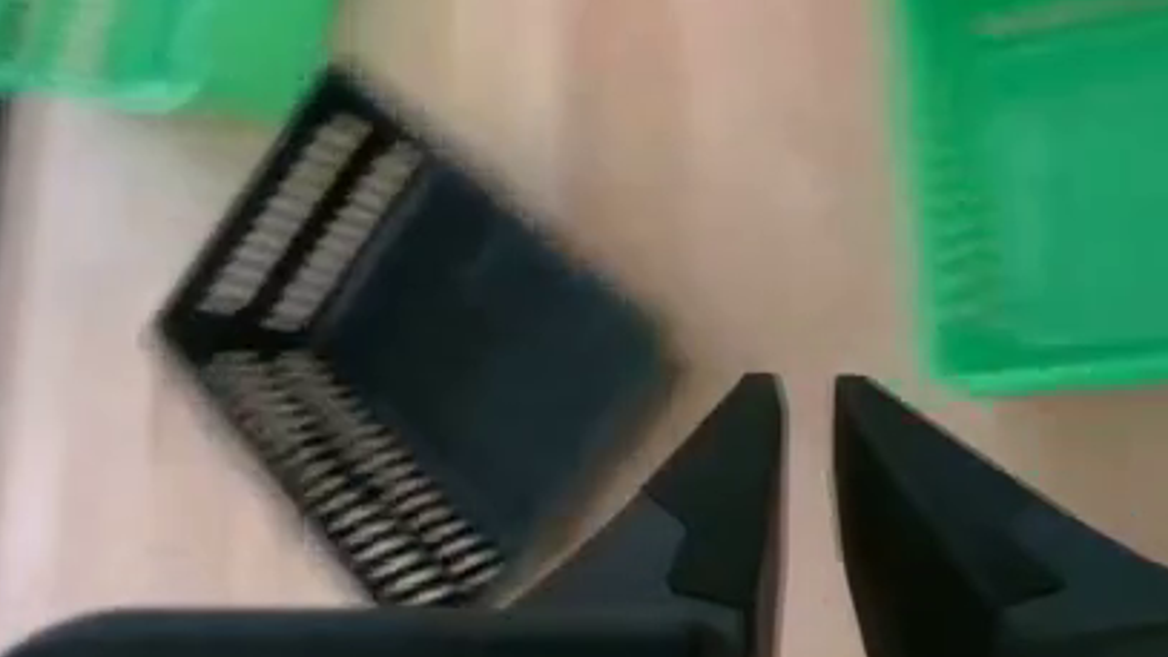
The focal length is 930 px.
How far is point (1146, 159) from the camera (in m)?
0.254
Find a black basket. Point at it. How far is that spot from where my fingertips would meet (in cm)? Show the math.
Where the fingertips would meet: pixel (811, 424), depth ≈ 11.0 cm
Black basket: pixel (426, 365), depth ≈ 32.6 cm
Forward = object depth − fingertip depth = 32.6 − 11.0 = 21.6 cm
Right of the fingertips ≈ -11.5 cm
Down from the fingertips ≈ 1.7 cm
Distance = √(forward² + right² + down²) = √(21.6² + (-11.5)² + 1.7²) = 24.5 cm
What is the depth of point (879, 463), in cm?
8.2
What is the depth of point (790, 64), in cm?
30.1
